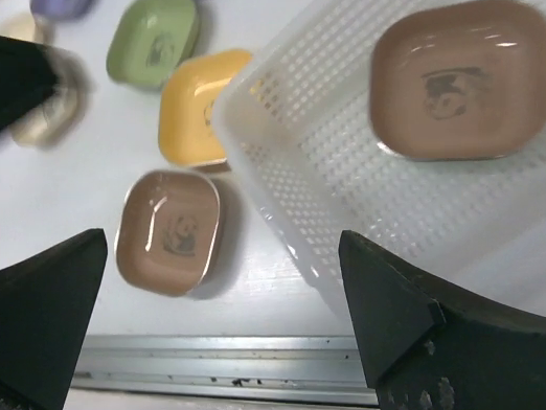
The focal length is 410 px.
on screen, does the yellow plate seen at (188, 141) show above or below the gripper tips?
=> In the image, the yellow plate seen at (188, 141) is above the gripper tips.
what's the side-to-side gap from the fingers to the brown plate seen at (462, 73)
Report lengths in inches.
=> The left-right offset of the brown plate seen at (462, 73) with respect to the end effector is 8.2 inches right.
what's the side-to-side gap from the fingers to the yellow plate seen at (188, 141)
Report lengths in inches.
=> The left-right offset of the yellow plate seen at (188, 141) with respect to the end effector is 2.3 inches left.
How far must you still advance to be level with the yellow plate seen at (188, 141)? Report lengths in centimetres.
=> Only counting the approach direction, the yellow plate seen at (188, 141) is forward of the fingertip plane by 30.5 centimetres.
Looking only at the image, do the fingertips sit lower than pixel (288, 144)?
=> Yes.
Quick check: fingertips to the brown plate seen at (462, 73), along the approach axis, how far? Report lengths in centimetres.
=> The axial distance from the jaws to the brown plate seen at (462, 73) is 23.4 centimetres.
